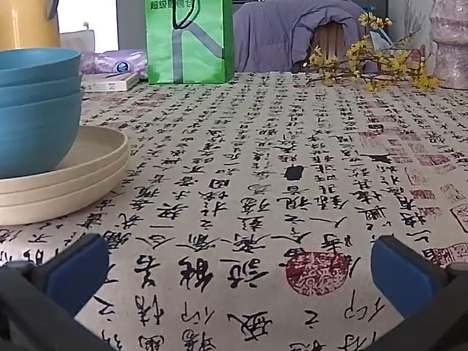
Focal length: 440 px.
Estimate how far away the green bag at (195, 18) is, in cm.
97.2
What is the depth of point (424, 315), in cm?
6.9
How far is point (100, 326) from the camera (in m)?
0.287
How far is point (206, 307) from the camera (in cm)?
27.7
